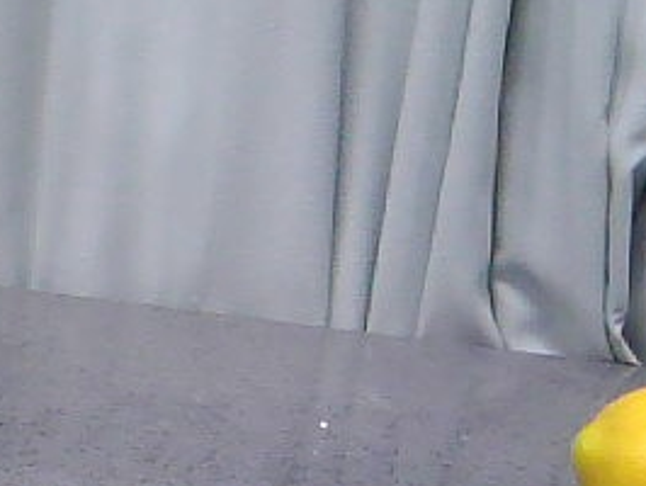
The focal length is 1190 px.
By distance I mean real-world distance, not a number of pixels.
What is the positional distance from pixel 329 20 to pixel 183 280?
0.620 ft

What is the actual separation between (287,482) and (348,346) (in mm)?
243

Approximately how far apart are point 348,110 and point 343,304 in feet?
0.417

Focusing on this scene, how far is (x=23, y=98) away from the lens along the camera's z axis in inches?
29.75

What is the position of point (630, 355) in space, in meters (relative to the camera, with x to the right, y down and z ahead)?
(0.203, 0.075, 0.803)

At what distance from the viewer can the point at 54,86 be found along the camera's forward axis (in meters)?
0.763

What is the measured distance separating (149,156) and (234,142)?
5.8cm

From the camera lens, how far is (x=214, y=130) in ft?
2.486

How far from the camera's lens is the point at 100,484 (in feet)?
1.542

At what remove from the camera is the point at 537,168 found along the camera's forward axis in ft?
2.542

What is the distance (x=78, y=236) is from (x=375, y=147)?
0.660ft

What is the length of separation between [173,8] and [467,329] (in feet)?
0.918

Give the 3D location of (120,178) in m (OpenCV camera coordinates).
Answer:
(-0.132, -0.042, 0.773)

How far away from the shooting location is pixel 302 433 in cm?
56.8

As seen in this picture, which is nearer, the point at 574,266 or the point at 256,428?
the point at 256,428

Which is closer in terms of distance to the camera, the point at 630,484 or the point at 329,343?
the point at 630,484

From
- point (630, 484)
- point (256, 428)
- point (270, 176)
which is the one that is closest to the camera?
point (630, 484)

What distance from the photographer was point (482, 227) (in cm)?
78.1

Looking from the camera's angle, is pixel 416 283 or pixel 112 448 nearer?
pixel 112 448

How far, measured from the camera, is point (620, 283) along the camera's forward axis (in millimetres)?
786

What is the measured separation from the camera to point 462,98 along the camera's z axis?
0.752 meters

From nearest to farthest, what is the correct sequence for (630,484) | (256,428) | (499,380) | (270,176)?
(630,484)
(256,428)
(499,380)
(270,176)

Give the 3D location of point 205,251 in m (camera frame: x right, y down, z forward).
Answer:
(-0.076, 0.005, 0.773)
